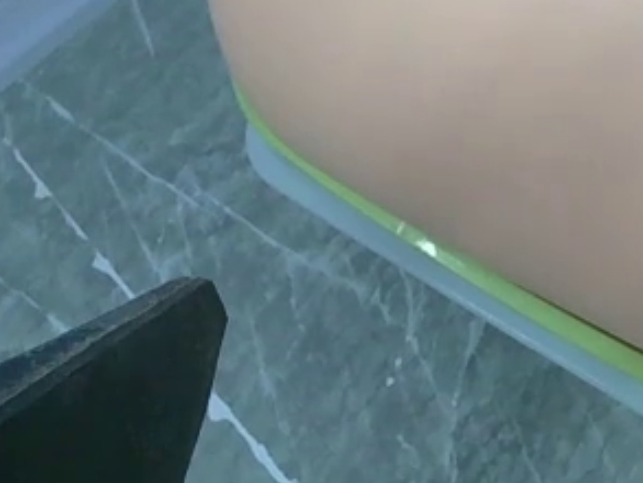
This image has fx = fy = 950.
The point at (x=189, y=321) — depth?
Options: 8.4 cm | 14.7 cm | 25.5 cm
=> 14.7 cm
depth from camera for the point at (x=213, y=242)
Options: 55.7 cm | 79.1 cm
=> 55.7 cm
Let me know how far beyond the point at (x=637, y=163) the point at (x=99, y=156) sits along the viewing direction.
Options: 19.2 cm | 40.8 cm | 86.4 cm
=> 40.8 cm
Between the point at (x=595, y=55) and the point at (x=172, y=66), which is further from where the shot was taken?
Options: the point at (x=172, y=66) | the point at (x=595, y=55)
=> the point at (x=172, y=66)
